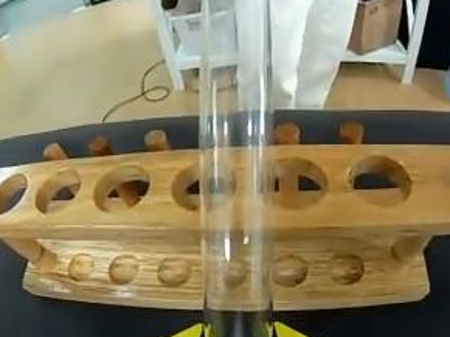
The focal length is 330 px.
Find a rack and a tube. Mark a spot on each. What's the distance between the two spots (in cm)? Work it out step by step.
Rack: pixel (180, 59), depth ~ 139.3 cm
Tube: pixel (235, 79), depth ~ 9.2 cm
Difference in the image plane ~ 72.0 cm
Depth difference = 139.3 - 9.2 = 130.1 cm
Total distance = sqrt(difference in the image plane**2 + depth difference**2) = sqrt(72.0**2 + 130.1**2) = 148.7 cm
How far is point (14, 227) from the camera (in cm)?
10.8
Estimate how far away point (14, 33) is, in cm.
262.1
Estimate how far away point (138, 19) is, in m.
2.132
